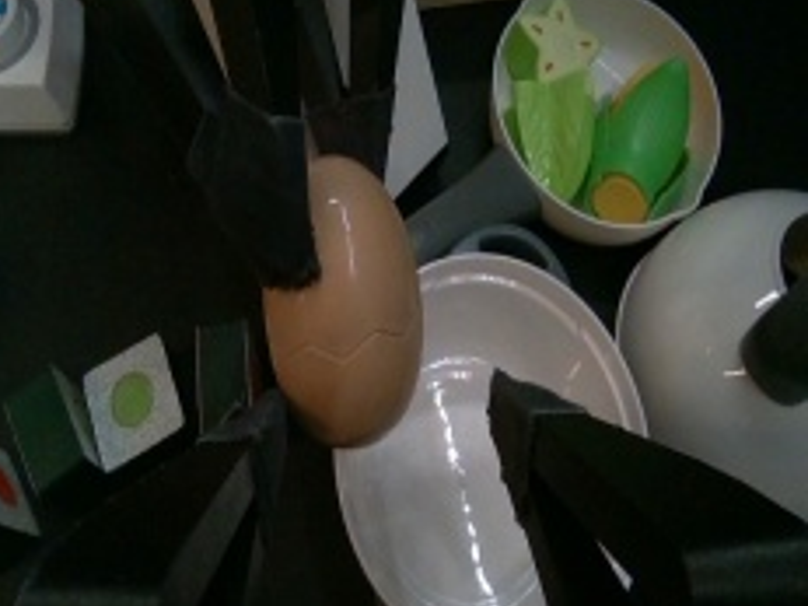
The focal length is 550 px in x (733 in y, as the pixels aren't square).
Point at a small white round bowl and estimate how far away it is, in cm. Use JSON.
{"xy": [634, 33], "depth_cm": 29.2}
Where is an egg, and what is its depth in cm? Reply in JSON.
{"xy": [348, 348], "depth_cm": 13.0}
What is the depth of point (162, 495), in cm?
9.3
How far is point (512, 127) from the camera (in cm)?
26.9
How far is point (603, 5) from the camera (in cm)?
29.1
